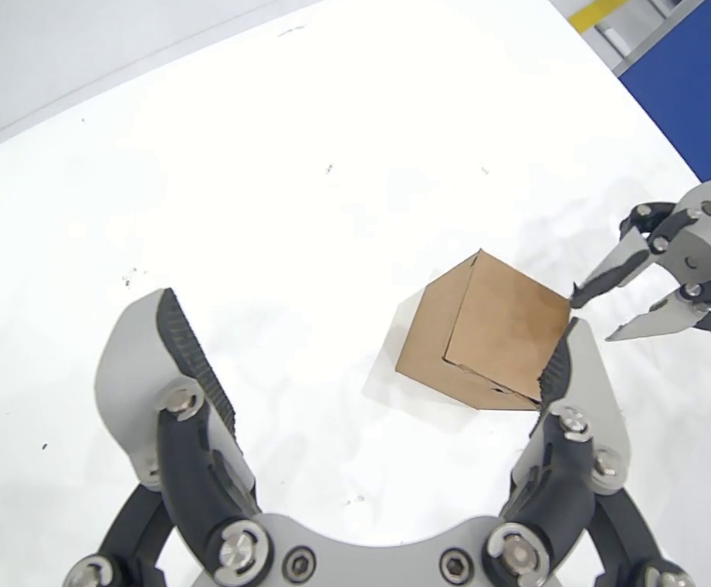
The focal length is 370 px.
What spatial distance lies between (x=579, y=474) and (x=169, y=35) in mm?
1484

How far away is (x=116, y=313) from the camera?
9.89 inches

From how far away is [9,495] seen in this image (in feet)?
0.681

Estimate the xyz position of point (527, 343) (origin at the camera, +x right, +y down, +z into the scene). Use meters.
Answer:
(0.111, 0.032, 0.230)

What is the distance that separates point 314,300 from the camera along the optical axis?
288 mm

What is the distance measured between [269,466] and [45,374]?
0.153 meters

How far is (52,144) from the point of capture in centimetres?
27.0

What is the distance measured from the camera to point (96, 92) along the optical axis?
103.5 centimetres

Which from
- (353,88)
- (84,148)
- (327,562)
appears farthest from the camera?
(353,88)

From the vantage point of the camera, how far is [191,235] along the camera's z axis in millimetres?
278

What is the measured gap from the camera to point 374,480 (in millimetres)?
261

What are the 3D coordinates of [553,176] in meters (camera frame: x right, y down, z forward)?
(0.216, -0.128, 0.393)

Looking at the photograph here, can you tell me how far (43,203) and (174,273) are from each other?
100 millimetres

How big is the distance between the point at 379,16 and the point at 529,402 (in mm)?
404

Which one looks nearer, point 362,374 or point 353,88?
point 362,374

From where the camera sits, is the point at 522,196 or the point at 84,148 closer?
the point at 84,148

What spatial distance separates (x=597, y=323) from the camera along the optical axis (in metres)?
0.354

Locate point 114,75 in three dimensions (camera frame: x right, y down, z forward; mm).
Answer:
(-681, -617, 1062)

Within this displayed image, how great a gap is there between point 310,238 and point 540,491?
258mm

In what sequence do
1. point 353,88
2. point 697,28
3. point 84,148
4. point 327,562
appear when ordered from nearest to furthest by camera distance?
point 327,562, point 84,148, point 353,88, point 697,28

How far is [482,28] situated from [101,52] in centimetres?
115.2

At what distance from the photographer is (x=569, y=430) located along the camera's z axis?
3.07 inches

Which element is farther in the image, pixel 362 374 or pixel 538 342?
pixel 362 374
